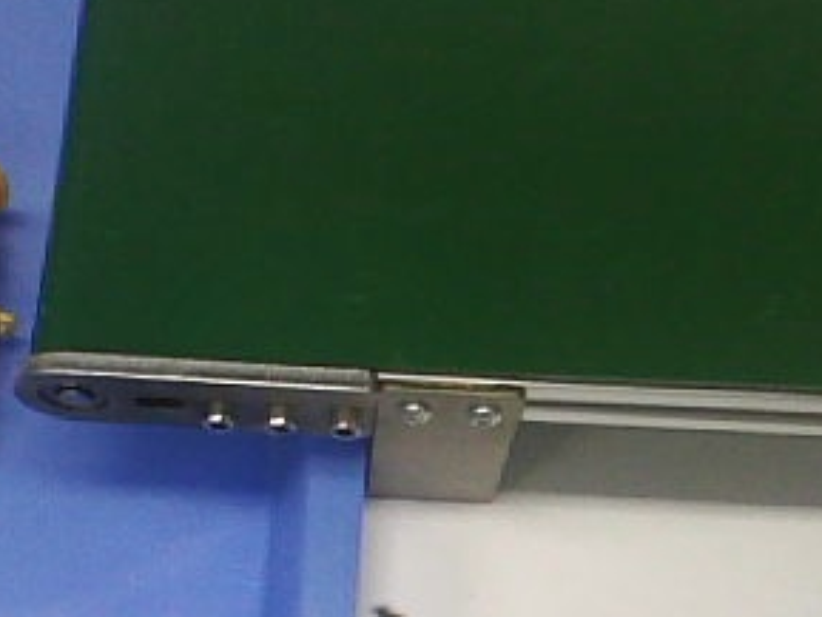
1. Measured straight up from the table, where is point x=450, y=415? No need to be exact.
Approximately 6 cm.
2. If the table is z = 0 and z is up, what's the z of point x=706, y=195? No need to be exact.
Approximately 7 cm.
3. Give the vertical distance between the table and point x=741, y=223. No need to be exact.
Approximately 7 cm.
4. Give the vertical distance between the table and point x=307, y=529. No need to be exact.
Approximately 3 cm.
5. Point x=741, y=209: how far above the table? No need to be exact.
Approximately 7 cm.
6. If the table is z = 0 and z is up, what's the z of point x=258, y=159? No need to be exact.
Approximately 7 cm.
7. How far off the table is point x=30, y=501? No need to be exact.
Approximately 0 cm.
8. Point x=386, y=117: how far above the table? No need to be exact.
Approximately 7 cm.
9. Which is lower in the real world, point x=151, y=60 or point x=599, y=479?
Point x=599, y=479.
